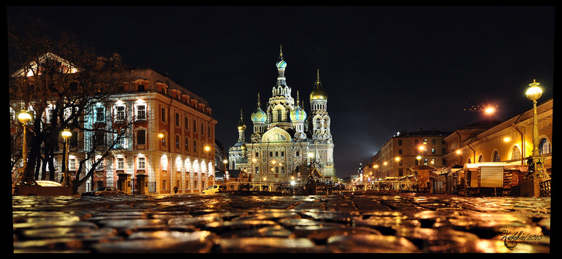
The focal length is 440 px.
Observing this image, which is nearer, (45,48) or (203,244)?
(203,244)

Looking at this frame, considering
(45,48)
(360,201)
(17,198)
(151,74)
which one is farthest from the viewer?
(151,74)

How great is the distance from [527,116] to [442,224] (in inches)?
1363

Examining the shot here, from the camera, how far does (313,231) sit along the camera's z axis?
4.41 metres

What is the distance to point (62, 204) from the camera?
9.68m

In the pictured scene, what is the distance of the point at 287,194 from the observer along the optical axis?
34.1m

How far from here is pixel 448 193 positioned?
99.1 ft

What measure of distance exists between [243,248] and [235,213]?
3390 mm

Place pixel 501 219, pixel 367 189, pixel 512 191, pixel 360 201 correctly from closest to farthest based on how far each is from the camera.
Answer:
pixel 501 219 < pixel 360 201 < pixel 512 191 < pixel 367 189

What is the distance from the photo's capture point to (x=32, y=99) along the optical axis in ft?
95.0

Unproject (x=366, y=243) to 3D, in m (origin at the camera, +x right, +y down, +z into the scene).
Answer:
(0.71, 0.95, 3.62)

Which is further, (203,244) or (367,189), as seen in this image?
(367,189)

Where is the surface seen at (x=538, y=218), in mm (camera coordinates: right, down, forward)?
(3534, 1212, 5977)

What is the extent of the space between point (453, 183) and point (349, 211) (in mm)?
24262

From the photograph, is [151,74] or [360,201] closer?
[360,201]

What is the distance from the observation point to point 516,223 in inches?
213

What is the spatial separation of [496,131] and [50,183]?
39728 millimetres

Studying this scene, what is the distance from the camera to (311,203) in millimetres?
10781

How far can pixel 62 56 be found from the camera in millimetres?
28656

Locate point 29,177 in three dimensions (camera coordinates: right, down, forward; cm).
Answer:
(-1173, 225, 2028)

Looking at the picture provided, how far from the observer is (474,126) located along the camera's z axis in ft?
207

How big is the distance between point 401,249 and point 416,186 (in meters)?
35.9

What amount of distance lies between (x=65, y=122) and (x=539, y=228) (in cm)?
2979
